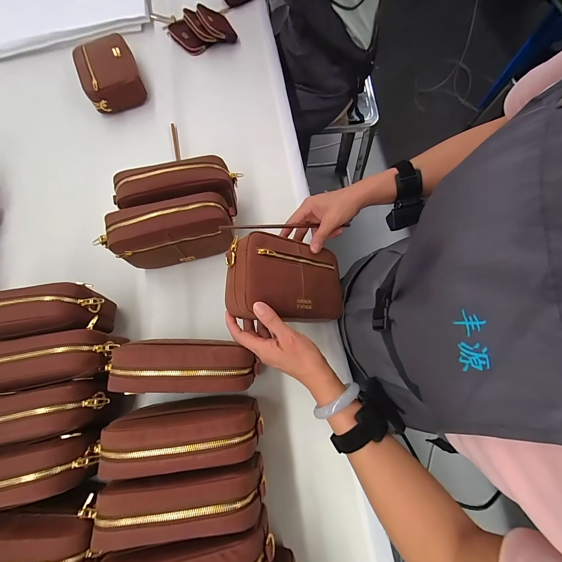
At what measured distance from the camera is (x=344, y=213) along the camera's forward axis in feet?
1.364

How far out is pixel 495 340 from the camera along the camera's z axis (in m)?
0.156

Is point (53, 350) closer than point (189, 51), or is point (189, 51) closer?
point (53, 350)

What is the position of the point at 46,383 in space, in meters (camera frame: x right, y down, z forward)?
(-0.327, 0.143, 0.365)

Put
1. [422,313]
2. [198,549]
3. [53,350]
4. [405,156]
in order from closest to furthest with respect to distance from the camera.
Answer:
[422,313] → [198,549] → [53,350] → [405,156]

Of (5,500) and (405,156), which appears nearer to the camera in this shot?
(5,500)

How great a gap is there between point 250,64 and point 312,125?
24.5cm

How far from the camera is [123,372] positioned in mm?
336

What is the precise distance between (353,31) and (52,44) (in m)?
0.816

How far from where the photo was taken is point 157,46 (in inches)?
27.54

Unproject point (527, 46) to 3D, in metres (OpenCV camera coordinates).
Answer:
(1.155, -1.098, 1.223)

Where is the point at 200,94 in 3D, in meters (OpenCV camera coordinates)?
(-0.222, -0.517, 0.724)

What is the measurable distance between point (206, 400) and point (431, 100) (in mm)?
2120

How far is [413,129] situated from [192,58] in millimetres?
1562

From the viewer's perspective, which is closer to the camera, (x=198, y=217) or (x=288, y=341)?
(x=288, y=341)

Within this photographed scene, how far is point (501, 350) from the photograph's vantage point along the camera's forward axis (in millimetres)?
152

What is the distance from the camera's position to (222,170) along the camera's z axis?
44.4 centimetres

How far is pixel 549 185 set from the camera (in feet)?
0.514

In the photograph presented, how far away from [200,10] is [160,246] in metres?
0.704

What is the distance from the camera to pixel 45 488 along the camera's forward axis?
0.307 metres

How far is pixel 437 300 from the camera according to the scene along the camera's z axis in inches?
7.80

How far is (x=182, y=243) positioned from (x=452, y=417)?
0.415m

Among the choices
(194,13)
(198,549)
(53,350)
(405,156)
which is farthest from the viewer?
(405,156)
